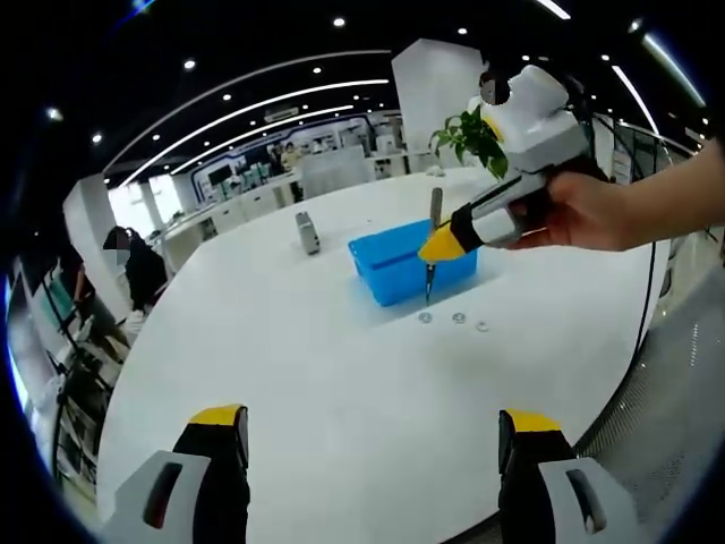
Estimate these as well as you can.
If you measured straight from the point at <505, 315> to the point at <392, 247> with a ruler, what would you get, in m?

roughly 0.212 m

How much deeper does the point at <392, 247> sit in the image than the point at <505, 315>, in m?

roughly 0.134 m

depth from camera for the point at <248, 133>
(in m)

roughly 3.845 m

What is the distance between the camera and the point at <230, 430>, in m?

roughly 0.067 m

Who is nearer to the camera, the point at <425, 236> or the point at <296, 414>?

the point at <296, 414>

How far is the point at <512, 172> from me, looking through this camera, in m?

roughly 0.175 m

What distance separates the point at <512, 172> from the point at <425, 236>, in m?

roughly 0.233 m

